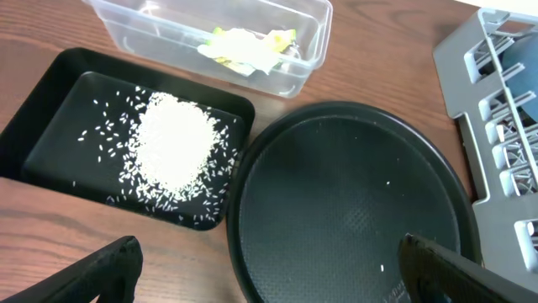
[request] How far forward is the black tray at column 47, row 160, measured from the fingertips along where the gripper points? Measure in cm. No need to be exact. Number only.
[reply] 23
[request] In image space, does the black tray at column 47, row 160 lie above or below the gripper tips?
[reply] above
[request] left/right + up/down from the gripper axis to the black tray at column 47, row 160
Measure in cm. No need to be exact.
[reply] 29 to the left, 9 down
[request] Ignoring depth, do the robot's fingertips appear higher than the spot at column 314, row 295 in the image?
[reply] yes
